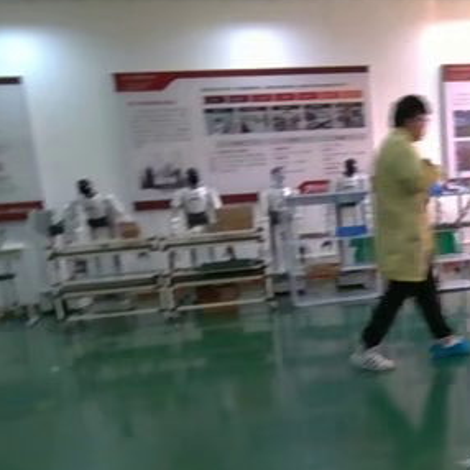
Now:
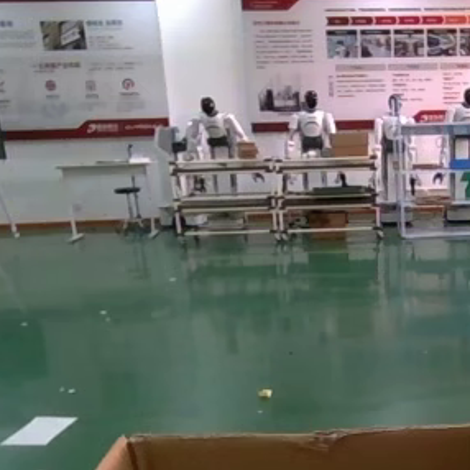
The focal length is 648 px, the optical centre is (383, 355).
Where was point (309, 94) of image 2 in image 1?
[191, 171]
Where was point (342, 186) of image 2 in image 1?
[231, 260]
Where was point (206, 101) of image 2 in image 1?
[82, 182]
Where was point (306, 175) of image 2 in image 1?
[193, 250]
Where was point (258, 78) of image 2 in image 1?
[137, 157]
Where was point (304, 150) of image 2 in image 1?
[190, 226]
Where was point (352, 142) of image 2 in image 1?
[237, 215]
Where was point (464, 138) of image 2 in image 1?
[348, 206]
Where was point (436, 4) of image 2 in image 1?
[310, 81]
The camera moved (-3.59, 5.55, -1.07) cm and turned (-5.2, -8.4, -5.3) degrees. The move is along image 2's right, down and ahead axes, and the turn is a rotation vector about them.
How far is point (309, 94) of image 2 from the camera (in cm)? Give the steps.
Same point in image 1: (191, 171)
Lens distortion: small
Without the rotation = (191, 171) rotated by (5.2, 8.4, 5.3) degrees = (307, 99)
Parallax in y = 99 - 94 = 5 px, too small to triangulate
Depth by eye ~ 629.1 cm
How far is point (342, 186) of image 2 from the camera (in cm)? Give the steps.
Same point in image 1: (231, 260)
Lens distortion: small
Without the rotation = (231, 260) rotated by (5.2, 8.4, 5.3) degrees = (339, 192)
Parallax in y = 192 - 186 = 6 px, too small to triangulate
Depth by eye ~ 610.5 cm
